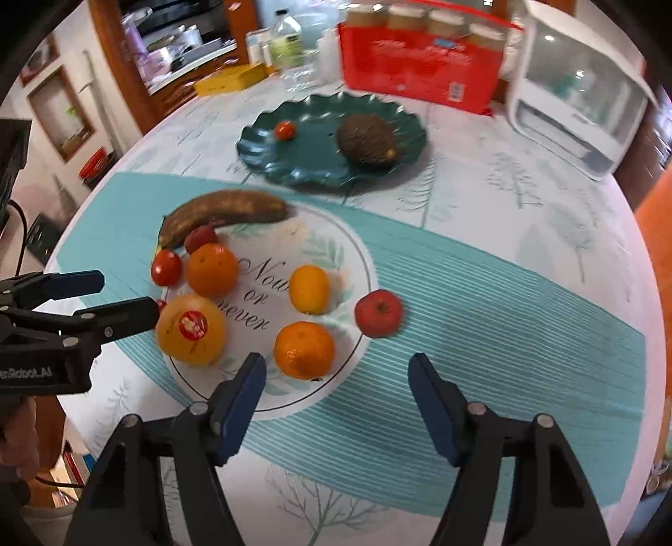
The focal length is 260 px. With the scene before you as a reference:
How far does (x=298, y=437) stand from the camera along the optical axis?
156 millimetres

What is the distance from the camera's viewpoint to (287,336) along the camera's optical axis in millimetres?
159

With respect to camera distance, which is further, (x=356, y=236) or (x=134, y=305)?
(x=356, y=236)

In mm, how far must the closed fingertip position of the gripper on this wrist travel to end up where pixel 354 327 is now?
62

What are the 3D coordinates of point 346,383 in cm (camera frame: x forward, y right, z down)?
(17.2, 0.7, 6.6)

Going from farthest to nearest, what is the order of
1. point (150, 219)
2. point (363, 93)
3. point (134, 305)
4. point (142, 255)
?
point (363, 93)
point (150, 219)
point (142, 255)
point (134, 305)

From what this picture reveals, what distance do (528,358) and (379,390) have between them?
0.132 meters

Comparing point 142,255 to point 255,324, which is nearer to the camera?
point 255,324

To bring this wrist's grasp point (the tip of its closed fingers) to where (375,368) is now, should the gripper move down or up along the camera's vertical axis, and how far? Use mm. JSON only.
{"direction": "down", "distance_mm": 21}

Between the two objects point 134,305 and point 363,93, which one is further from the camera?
point 363,93

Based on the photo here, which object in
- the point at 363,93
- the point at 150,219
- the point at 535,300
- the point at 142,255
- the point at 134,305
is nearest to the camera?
the point at 134,305

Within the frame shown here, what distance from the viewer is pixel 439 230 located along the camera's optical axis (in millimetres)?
225

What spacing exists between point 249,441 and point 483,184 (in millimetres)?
350

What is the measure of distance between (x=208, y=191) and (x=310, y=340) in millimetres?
240

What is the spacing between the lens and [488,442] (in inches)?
2.23

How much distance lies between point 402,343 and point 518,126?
46.2 cm

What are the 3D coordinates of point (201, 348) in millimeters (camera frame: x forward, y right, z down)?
(150, -89, 39)

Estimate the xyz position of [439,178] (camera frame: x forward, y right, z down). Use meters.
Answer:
(0.259, 0.118, -0.127)

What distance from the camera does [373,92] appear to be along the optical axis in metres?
0.381

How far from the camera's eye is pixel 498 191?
9.78 inches

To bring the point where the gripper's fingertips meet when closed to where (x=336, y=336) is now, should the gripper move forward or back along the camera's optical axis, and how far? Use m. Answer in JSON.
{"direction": "forward", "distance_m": 0.059}

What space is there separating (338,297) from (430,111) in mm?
374

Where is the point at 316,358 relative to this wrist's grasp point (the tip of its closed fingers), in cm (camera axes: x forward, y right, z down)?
(2.3, -1.4, 0.6)

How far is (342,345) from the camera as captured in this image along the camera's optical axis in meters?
0.184

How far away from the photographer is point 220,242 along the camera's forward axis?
23.3 cm

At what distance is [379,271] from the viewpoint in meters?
0.209

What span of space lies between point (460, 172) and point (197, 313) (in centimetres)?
31.0
